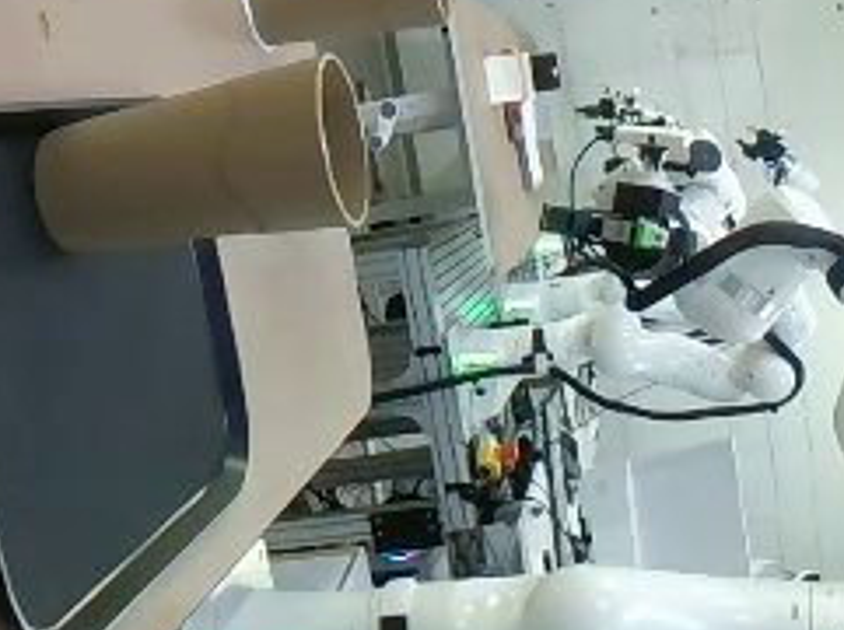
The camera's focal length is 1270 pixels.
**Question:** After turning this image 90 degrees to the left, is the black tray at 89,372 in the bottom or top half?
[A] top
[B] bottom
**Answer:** [B] bottom

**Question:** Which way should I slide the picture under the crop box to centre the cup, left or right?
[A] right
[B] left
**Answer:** [A] right

